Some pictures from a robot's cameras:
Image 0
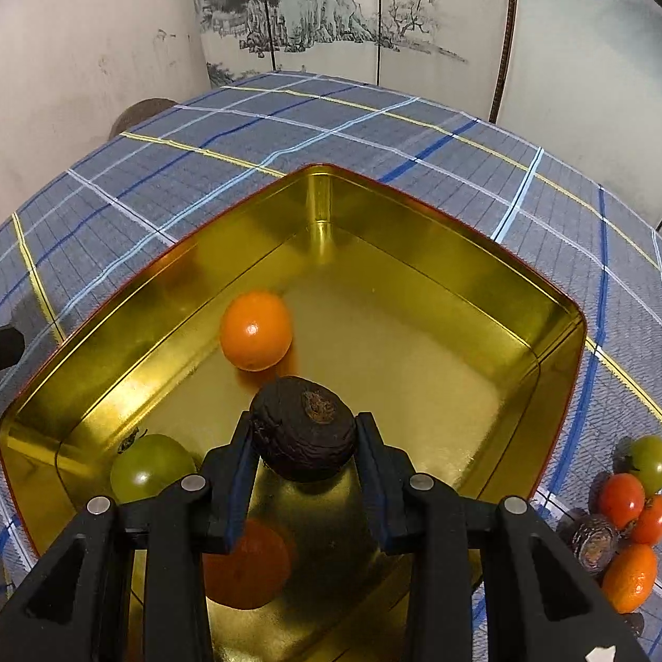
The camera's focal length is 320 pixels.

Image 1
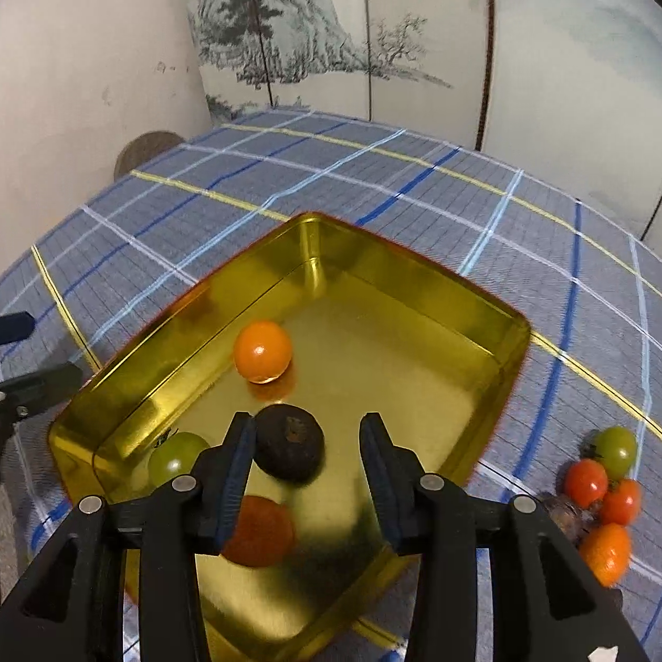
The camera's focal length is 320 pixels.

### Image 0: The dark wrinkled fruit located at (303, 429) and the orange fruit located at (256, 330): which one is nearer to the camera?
It looks like the dark wrinkled fruit is nearer.

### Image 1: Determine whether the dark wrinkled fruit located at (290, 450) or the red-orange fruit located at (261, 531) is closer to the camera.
The red-orange fruit, it seems.

